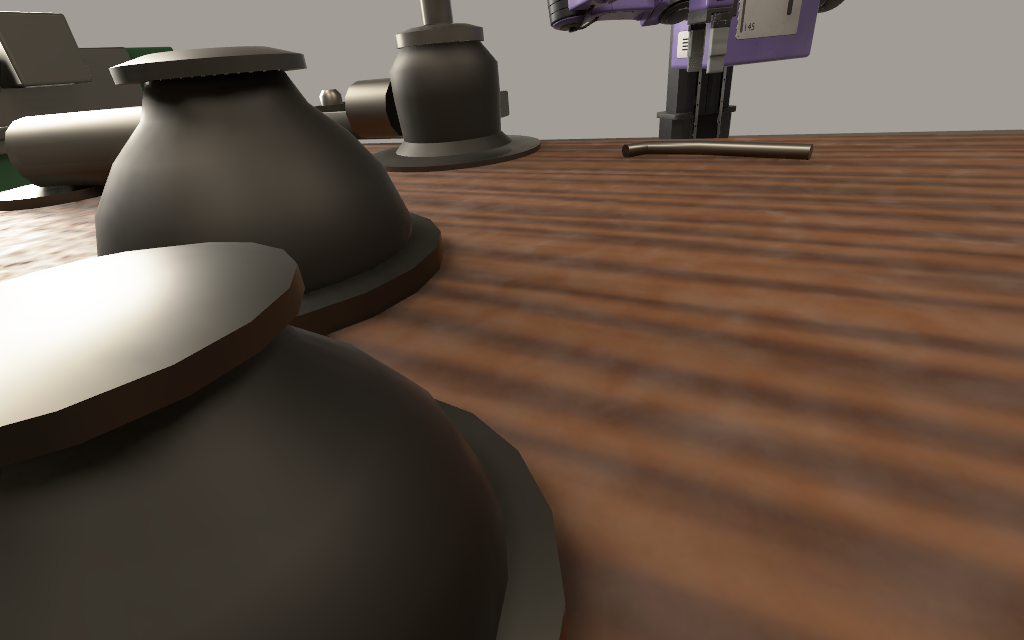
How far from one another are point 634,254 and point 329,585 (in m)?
0.405

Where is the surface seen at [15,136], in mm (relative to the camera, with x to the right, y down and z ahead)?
(-923, -341, 900)

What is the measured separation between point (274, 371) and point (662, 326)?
0.271m

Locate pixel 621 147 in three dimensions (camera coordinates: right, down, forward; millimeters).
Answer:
(218, -344, 964)

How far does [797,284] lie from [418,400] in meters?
0.335

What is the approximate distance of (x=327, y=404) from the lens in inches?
5.07

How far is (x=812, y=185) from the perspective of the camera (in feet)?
2.013

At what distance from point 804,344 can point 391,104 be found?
981 mm

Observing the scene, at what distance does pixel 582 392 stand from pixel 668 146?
709mm

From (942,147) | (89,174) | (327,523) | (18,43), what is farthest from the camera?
(18,43)

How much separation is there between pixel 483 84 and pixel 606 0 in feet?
1.089

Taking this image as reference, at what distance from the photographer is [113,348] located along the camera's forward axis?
0.091 metres

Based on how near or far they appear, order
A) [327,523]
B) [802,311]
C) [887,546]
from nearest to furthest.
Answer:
[327,523] < [887,546] < [802,311]

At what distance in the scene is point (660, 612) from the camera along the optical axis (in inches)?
6.58

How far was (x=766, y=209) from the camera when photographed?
54.4 centimetres

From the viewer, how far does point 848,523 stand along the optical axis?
19.1 centimetres

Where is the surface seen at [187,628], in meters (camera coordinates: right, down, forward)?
(-0.061, 0.058, 0.090)

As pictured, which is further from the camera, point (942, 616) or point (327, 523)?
point (942, 616)

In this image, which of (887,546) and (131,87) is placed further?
(131,87)

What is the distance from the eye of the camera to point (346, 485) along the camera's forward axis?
116mm

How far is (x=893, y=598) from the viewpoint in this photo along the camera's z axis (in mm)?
165

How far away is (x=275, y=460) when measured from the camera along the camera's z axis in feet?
0.363

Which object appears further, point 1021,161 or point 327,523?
point 1021,161
